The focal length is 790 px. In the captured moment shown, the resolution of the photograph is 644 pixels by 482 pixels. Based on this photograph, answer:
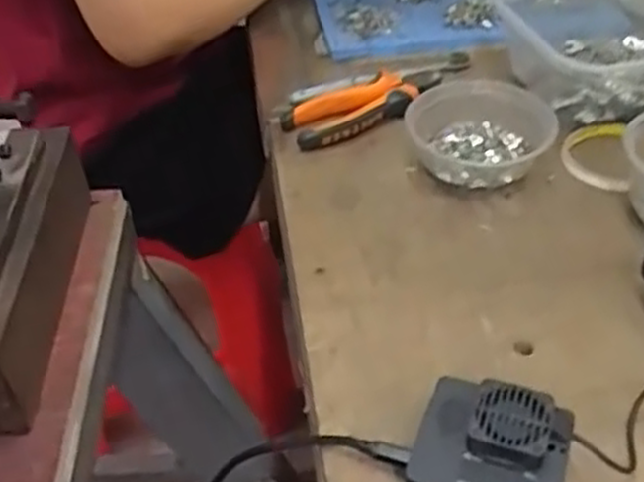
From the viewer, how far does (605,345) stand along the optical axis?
499 mm

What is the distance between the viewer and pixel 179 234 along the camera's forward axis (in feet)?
3.19

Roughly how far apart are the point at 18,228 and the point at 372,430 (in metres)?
0.27

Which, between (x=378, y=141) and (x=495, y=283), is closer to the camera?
(x=495, y=283)

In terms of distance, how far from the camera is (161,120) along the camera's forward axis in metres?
0.85

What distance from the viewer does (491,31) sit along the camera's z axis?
780 millimetres

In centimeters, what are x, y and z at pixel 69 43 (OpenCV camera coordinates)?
(-28.6, -22.4, 88.7)

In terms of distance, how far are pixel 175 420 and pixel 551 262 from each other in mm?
590

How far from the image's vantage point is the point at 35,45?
93.3 cm

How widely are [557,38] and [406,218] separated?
32.6cm

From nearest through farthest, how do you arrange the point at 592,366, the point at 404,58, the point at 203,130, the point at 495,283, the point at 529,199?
the point at 592,366 < the point at 495,283 < the point at 529,199 < the point at 404,58 < the point at 203,130

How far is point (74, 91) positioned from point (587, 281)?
58.8cm

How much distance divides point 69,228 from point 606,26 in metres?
0.55

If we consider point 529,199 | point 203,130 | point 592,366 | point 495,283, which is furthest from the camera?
point 203,130

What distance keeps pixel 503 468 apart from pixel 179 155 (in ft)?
1.82

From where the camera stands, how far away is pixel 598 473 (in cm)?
43.4

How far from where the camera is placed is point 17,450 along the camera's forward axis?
0.50 meters

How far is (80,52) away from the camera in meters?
0.87

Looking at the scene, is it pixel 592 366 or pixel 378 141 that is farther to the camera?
pixel 378 141

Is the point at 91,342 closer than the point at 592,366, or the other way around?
the point at 592,366

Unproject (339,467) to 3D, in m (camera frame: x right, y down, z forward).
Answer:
(0.010, 0.129, 0.446)

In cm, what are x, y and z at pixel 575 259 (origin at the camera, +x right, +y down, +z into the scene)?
(17.8, 1.3, 55.3)

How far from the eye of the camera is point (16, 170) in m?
0.56
